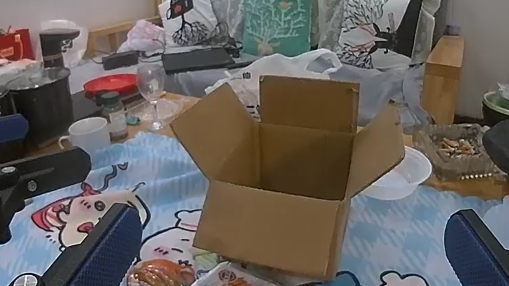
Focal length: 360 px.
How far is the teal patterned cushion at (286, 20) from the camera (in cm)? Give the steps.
Physical size ≈ 35.4 cm
Endpoints: (244, 20), (310, 21)
Apparent size = √((310 - 244)² + (21 - 20)²) = 66 px
Distance = focal length × physical size / apparent size = 360 × 35.4 / 66 = 193.1 cm
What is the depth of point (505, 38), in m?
1.545
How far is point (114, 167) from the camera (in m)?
0.546
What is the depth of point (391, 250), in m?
0.406
